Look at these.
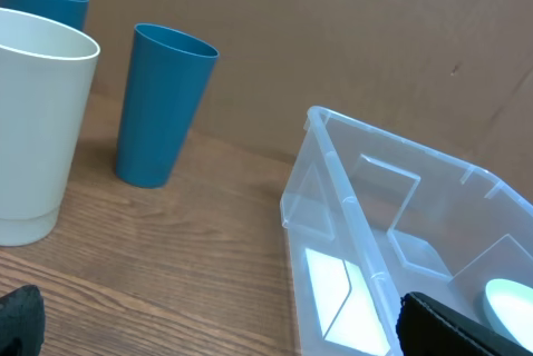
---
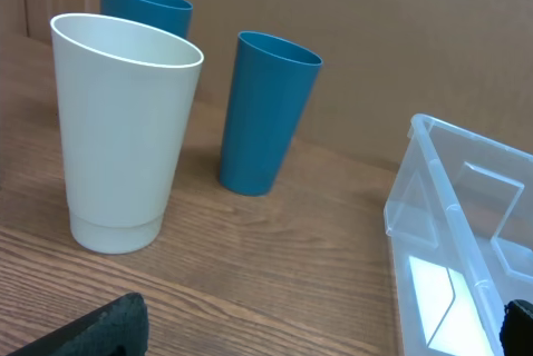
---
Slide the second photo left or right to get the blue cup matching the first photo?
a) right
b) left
b

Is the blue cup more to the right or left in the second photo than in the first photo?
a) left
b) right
b

